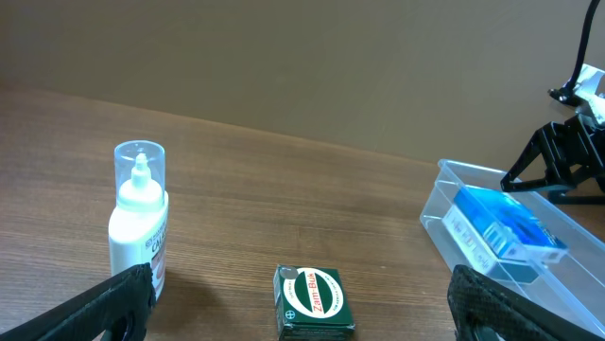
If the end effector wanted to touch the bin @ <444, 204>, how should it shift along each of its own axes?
right 0.194 m, down 0.153 m, forward 0.287 m
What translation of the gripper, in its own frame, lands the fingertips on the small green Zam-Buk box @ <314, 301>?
right 0.010 m, down 0.143 m, forward 0.116 m
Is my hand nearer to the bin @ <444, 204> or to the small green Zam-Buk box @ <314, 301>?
small green Zam-Buk box
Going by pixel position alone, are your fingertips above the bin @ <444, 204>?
no
